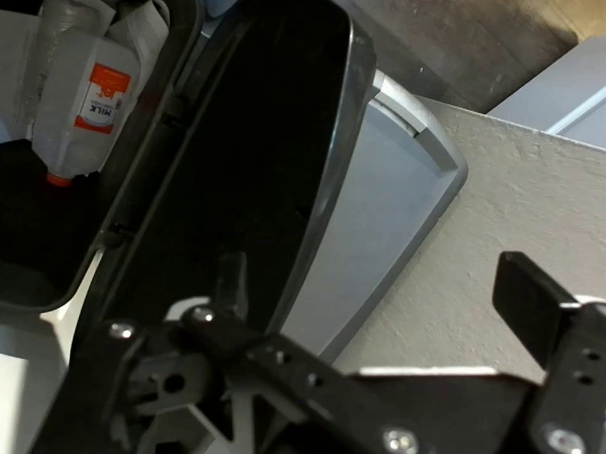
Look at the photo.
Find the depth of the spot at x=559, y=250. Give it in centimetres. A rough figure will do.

The depth of the spot at x=559, y=250 is 45 cm.

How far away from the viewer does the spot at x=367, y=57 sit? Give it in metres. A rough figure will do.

The z-distance from the camera to the spot at x=367, y=57 is 0.24 m.

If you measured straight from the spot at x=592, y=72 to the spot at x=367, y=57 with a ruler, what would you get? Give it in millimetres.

The distance separating the spot at x=592, y=72 and the spot at x=367, y=57 is roughly 1063 mm.

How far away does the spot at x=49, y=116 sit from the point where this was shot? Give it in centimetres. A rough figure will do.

The spot at x=49, y=116 sits 70 cm from the camera.

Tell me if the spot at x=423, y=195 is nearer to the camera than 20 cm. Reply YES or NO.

NO

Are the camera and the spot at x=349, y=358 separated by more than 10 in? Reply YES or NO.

YES

